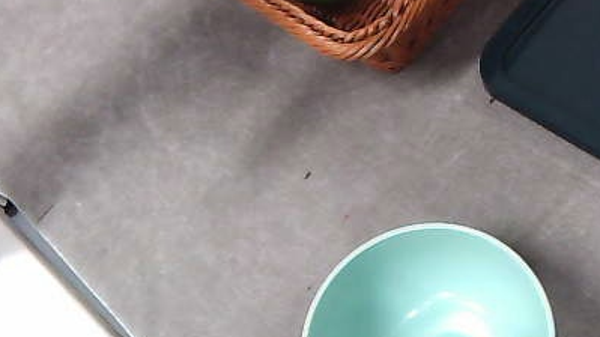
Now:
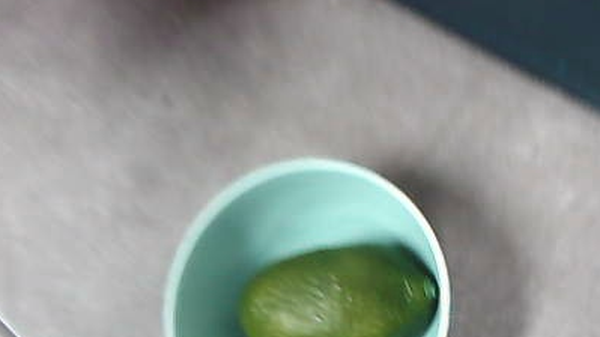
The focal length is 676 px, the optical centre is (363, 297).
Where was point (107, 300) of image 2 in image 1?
[235, 334]
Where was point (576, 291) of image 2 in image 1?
out of view
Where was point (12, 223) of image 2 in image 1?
[161, 263]
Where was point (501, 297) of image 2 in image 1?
out of view
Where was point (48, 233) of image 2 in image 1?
[191, 274]
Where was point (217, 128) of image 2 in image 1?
[347, 198]
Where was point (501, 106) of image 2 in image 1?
out of view
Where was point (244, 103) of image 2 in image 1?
[373, 179]
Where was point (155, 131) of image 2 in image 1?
[293, 197]
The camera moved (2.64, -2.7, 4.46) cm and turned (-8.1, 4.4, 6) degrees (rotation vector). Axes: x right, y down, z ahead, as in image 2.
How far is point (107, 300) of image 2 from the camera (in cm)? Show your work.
Same point in image 1: (235, 334)
Lens distortion: small
With the camera's turn undone = (235, 334) rotated by (8.1, -4.4, -6) degrees = (180, 254)
Parallax in x = 180 - 107 = 73 px
Pixels from centre = 180 - 363 = -183 px
Depth = (focal length * move right - pixels from centre * move ahead) / parallax = (676 * 2.64 - (-183) * 4.46) / 73 = (1784.64 - (-816.18)) / 73 = 2600.82 / 73 = 35.6 cm
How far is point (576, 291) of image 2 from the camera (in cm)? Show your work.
Same point in image 1: out of view, so can't triangulate
Depth by eye ≈ 29.1 cm
